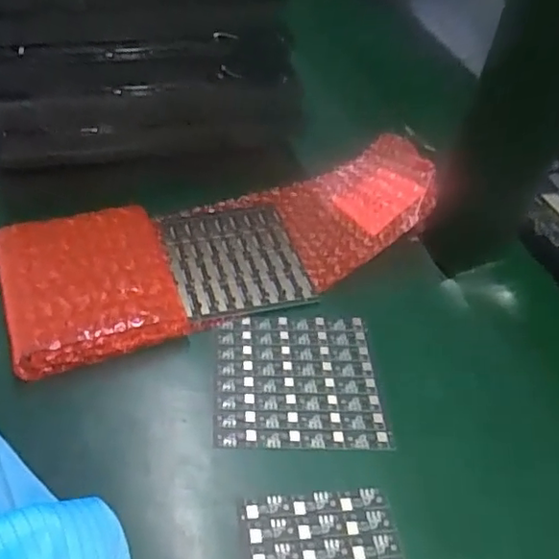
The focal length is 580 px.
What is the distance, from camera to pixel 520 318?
422mm

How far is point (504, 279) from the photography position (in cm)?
43.4

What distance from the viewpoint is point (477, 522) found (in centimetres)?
32.6

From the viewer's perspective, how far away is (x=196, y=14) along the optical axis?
1.311ft

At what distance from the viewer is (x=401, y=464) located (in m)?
0.34

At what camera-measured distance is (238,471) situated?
0.32 m

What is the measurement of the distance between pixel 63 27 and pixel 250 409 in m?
0.28

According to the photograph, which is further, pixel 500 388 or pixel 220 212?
pixel 220 212

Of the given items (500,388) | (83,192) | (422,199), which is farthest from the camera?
(83,192)

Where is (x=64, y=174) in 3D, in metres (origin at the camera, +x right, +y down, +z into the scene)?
(-0.174, -0.085, 0.449)

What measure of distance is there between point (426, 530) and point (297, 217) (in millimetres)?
248

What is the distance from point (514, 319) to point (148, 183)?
0.949 ft

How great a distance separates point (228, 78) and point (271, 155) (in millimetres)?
74

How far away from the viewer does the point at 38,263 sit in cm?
38.1

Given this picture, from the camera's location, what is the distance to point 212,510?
309mm

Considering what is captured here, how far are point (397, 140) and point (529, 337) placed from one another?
0.19 meters

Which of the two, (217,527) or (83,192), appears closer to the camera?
(217,527)

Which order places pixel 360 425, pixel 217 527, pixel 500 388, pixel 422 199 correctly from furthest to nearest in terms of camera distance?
pixel 422 199 → pixel 500 388 → pixel 360 425 → pixel 217 527

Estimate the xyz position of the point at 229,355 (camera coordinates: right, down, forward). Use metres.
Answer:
(-0.034, 0.048, 0.376)

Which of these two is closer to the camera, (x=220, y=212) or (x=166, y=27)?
(x=166, y=27)

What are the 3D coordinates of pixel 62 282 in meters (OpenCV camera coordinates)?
(-0.144, 0.002, 0.371)

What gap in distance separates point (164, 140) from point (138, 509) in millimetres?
264

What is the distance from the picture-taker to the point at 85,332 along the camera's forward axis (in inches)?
13.50
